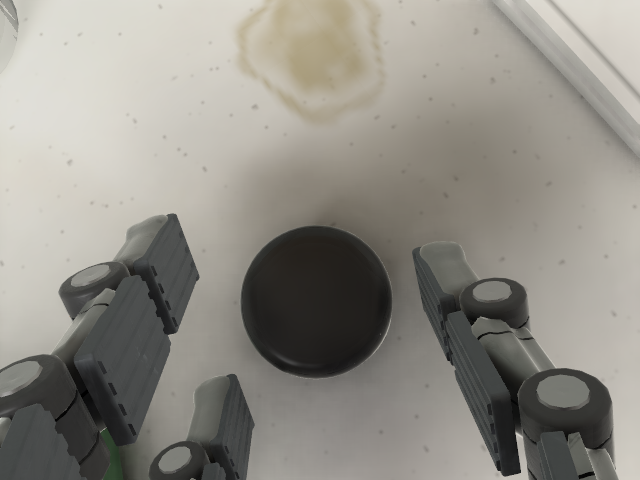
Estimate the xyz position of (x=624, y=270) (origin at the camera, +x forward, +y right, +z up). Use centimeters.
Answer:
(20.5, 10.6, -1.1)

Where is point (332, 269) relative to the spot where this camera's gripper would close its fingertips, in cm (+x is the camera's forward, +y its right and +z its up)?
(2.0, 0.4, 1.7)

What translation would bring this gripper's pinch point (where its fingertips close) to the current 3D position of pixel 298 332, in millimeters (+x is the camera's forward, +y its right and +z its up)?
(18, -6, -1)

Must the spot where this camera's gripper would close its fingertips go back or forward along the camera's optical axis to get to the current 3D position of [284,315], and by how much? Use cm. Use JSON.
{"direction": "forward", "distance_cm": 1.9}

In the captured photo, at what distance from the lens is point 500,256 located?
0.210 m

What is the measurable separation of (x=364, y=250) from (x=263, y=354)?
0.043m

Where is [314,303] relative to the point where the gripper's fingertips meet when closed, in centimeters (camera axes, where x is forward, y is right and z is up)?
(1.9, -0.2, 0.7)

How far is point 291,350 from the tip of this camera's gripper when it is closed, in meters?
0.020

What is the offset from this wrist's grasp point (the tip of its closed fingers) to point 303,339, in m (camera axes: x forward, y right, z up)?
(0.018, -0.005, -0.003)

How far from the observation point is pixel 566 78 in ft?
0.716

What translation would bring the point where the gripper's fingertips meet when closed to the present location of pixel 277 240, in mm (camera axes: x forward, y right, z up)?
(24, -13, 26)

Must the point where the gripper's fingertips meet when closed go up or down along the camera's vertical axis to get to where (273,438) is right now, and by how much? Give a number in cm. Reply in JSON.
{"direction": "down", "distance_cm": 4.4}

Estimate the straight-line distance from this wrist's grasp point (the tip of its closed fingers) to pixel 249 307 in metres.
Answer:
0.030

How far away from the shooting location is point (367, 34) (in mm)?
229

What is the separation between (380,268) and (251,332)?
42mm

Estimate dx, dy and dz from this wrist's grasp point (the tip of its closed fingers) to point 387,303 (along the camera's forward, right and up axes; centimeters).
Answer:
(1.8, 2.0, 0.8)

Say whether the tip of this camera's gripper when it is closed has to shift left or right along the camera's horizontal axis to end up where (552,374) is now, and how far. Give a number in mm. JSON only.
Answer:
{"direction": "right", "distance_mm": 41}

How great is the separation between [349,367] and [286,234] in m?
0.043

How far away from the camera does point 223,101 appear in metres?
0.231

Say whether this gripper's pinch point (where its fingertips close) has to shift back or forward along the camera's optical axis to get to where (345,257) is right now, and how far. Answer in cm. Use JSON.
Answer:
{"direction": "forward", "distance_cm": 2.0}
